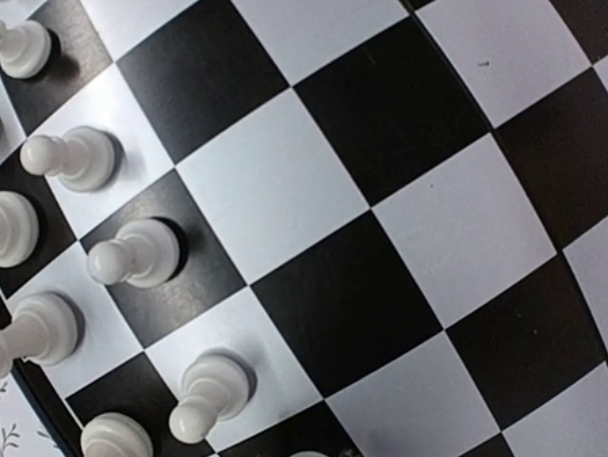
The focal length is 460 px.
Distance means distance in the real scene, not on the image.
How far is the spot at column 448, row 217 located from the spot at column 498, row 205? About 0.012 metres
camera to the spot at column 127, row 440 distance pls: About 0.099 metres
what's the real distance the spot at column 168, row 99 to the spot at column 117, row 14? About 0.029 metres
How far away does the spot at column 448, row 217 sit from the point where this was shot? About 0.096 metres
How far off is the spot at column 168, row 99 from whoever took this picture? About 0.101 metres
